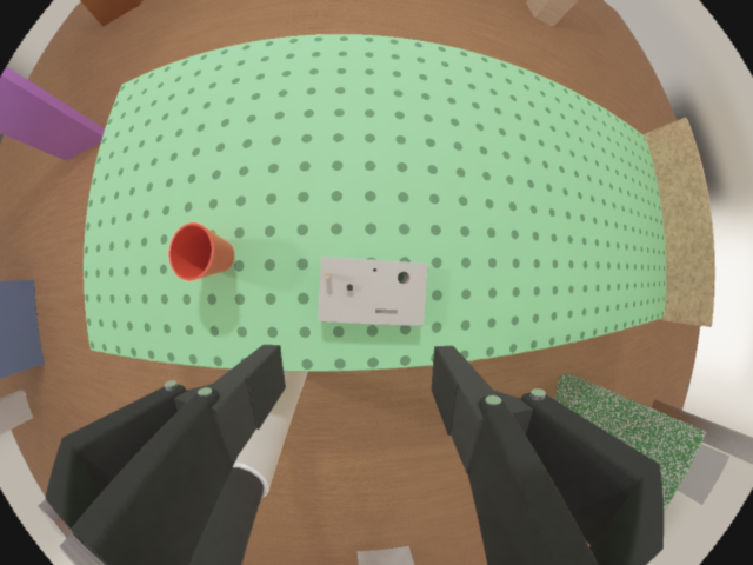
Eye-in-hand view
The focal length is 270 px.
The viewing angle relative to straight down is 7 deg.
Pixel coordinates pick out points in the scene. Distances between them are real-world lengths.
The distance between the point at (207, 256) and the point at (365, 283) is 22.4 cm.
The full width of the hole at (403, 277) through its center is 1.6 cm.
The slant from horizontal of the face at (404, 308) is 1 deg.
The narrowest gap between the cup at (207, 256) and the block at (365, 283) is 12.0 cm.
